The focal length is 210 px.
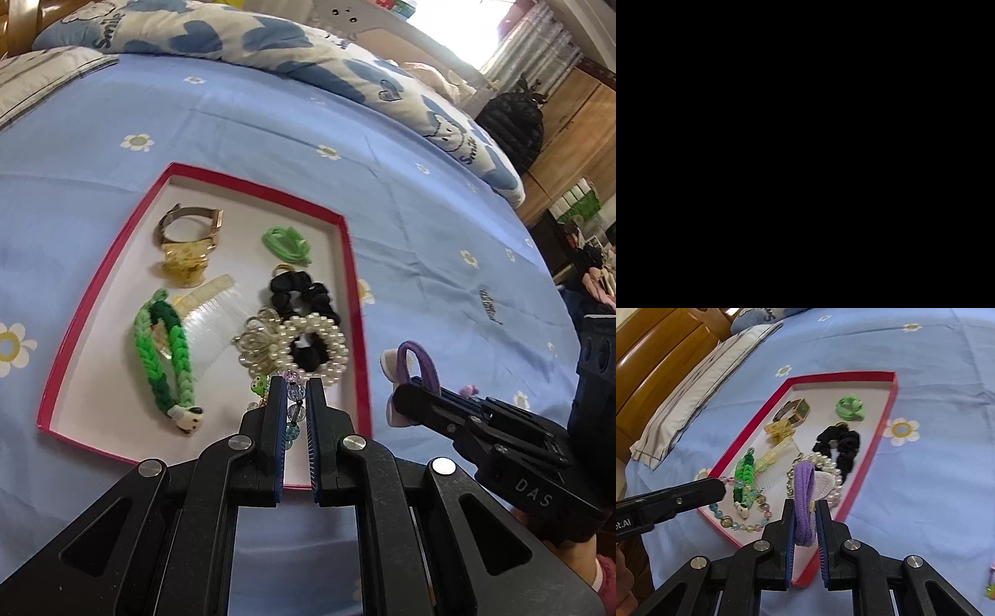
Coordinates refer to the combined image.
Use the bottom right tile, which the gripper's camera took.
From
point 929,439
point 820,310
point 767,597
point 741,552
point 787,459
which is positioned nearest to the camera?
point 741,552

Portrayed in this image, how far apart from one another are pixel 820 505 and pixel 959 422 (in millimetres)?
202

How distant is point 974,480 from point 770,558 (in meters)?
0.192

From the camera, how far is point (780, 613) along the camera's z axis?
0.156 metres

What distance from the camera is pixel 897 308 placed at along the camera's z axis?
0.420 meters

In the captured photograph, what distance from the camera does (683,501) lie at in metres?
0.129

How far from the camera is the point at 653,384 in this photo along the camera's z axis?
744mm

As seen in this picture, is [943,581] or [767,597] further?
[767,597]

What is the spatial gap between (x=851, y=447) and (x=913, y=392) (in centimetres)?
13.4

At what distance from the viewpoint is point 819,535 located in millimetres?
93

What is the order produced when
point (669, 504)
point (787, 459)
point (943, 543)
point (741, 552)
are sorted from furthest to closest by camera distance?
point (787, 459), point (943, 543), point (669, 504), point (741, 552)

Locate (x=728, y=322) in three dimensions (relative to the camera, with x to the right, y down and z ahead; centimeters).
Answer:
(-45.8, -81.4, 95.2)

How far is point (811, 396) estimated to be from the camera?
34.9cm

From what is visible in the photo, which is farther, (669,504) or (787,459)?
(787,459)

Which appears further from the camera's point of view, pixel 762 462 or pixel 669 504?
pixel 762 462

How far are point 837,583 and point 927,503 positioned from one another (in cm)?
14.0

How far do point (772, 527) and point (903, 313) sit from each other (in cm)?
57.5

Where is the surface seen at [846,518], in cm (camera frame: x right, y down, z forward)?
(4.0, 5.6, 19.5)

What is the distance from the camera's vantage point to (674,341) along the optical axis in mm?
761

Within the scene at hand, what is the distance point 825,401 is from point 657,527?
0.419 meters

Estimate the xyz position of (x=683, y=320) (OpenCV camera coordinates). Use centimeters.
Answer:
(-65.4, -74.6, 76.1)

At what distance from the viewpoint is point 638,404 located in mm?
704

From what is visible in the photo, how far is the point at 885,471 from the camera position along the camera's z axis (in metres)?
0.206
